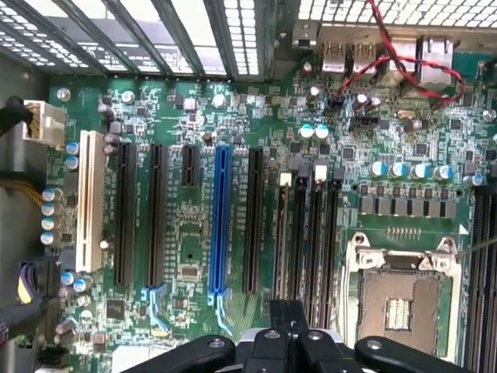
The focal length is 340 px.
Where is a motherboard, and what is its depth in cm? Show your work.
Pixel: (206, 200)
Opposite edges: (42, 234), (475, 204)
Apparent size = sqrt((475 - 42)^2 + (234 - 204)^2) = 434 px
Actual size: about 27.3 cm
Depth = focal length * actual size / apparent size = 340 * 27.3 / 434 = 21.4 cm
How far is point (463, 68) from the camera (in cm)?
20.8
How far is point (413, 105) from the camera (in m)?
0.216
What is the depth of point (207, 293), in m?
0.221
